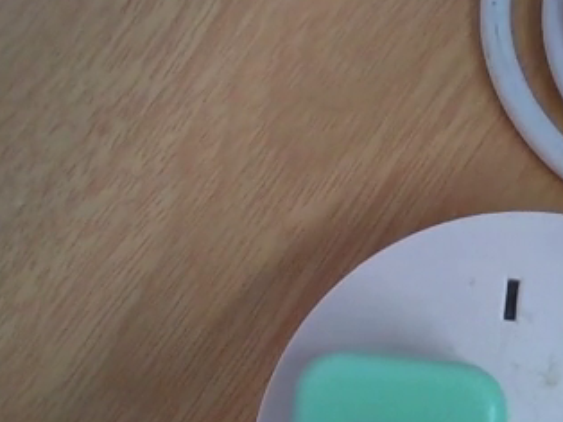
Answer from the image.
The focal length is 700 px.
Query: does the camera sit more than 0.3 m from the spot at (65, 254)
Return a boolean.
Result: False
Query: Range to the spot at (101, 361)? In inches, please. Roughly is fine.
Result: 6 in.
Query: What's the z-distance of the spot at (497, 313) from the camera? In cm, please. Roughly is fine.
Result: 12 cm.
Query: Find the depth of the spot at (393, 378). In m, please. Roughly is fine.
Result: 0.08 m.
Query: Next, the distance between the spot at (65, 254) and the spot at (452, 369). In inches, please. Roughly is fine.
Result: 4 in.
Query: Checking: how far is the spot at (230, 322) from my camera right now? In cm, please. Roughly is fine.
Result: 16 cm.
